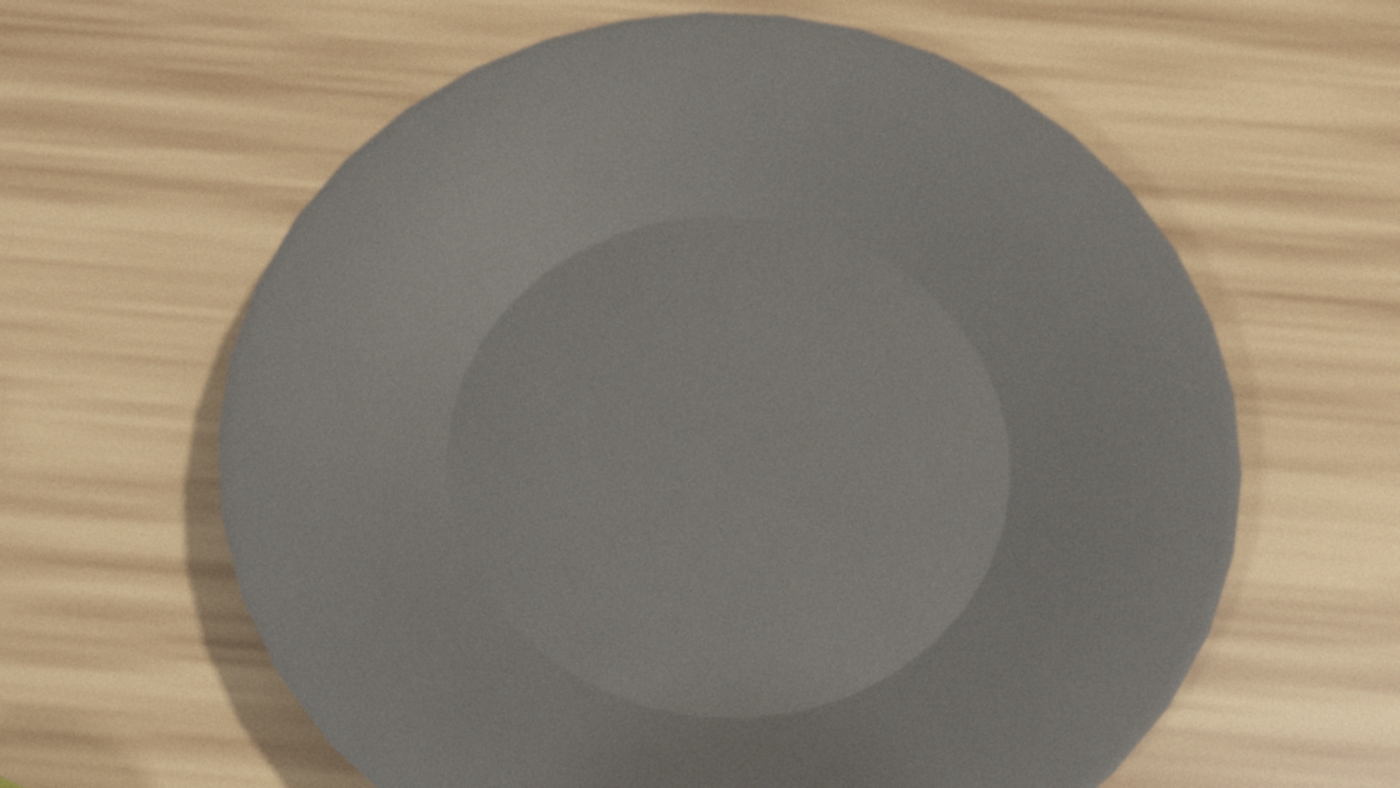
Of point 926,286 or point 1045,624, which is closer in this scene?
point 1045,624

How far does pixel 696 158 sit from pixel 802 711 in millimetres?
129

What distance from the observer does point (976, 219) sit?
480mm

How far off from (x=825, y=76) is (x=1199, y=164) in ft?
0.29

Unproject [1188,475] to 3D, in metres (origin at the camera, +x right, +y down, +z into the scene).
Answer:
(0.098, 0.016, 0.444)

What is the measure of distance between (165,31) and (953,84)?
18.3 cm

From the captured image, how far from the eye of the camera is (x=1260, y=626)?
1.468 feet

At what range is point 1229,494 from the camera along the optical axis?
0.44 metres

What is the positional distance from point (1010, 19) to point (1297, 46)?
0.221ft

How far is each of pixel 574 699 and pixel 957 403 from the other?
4.09 inches

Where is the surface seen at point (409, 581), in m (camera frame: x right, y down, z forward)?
(-0.058, 0.037, 0.438)

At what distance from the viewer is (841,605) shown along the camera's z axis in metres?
0.44

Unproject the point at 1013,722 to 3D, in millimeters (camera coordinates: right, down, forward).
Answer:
(60, 63, 422)

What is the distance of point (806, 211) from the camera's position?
1.598 feet

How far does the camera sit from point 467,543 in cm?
44.8

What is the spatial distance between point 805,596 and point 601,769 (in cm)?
5.6

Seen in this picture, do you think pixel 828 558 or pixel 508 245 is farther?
pixel 508 245

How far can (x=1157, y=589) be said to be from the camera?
433 millimetres

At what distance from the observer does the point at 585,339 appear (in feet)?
1.55

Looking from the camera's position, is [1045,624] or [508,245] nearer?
[1045,624]

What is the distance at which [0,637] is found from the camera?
44.0 centimetres
